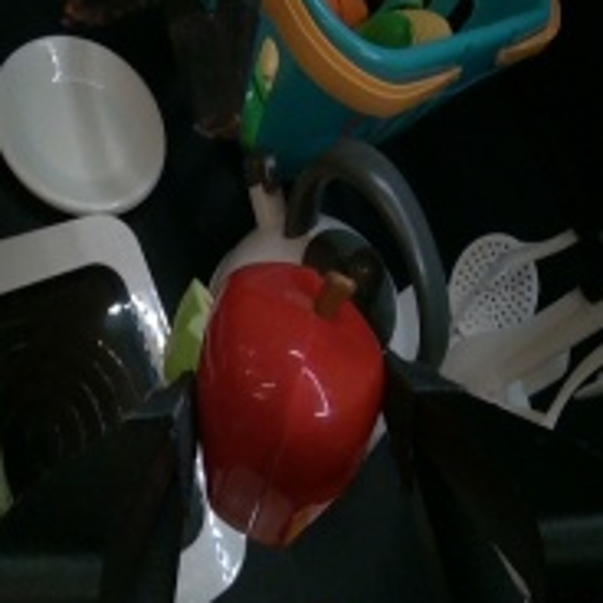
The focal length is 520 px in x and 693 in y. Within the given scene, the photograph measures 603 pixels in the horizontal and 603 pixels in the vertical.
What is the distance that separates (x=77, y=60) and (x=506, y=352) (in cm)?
29.9

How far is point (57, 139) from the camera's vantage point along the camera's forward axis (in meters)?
0.294

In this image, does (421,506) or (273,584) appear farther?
(273,584)

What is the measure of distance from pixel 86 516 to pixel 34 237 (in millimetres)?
195

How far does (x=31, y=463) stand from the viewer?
20.2cm

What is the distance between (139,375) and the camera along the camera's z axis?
0.795 feet

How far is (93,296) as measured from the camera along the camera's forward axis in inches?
9.65

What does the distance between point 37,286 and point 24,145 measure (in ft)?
0.273

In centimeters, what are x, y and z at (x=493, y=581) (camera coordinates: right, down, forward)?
(4.0, 4.4, 10.9)

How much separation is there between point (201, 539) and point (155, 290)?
117 millimetres

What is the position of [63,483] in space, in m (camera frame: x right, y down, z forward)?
(-0.040, 0.023, 0.084)

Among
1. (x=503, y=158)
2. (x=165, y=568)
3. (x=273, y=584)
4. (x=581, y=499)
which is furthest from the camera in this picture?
(x=503, y=158)

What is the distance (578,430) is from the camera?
441 millimetres

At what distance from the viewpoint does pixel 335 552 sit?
0.944ft

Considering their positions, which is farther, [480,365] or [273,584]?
[480,365]

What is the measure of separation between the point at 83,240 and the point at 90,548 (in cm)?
20.5

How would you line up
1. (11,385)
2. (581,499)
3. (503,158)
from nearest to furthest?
1. (581,499)
2. (11,385)
3. (503,158)

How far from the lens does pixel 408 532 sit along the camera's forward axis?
318 mm

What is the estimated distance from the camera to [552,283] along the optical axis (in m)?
0.501

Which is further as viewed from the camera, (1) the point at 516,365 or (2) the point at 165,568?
(1) the point at 516,365

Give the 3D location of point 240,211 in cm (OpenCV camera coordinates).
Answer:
(-4.2, -4.6, 35.4)

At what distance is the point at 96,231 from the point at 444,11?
337 millimetres

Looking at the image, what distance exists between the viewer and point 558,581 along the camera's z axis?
0.073 m
